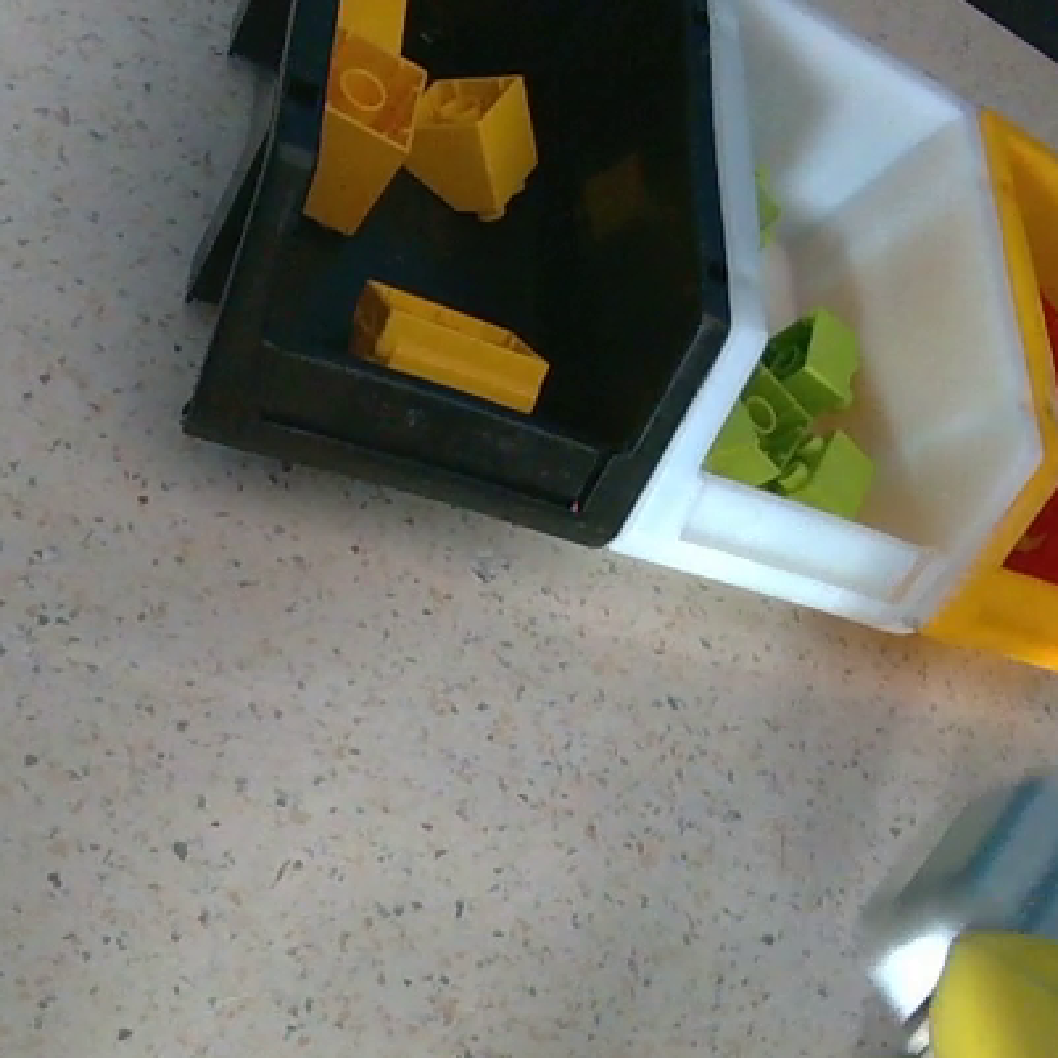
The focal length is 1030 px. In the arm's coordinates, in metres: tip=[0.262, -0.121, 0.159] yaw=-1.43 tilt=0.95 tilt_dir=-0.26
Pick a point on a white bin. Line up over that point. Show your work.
White bin: pixel (890, 238)
Where the gripper would land: (90, 990)
Gap right in the image ≈ 0.235 m
Gap up in the image ≈ 0.254 m
Image right, in the arm's axes = (cos(yaw), sin(yaw)) = (cos(-1.43), sin(-1.43)) = (0.140, -0.990)
Image up, in the arm's axes = (-sin(yaw), cos(yaw)) = (0.990, 0.140)
Move = gap right × image right + gap up × image up = 0.235 × (0.140, -0.990) + 0.254 × (0.990, 0.140) = (0.284, -0.197) m
New position = tip + move = (0.262, -0.121) + (0.284, -0.197) = (0.546, -0.318) m
Distance to move = √(0.284² + (-0.197)²) = 0.346 m
Lined up before the move (within 0.02 m)? 0.346 ≥ 0.02, so no
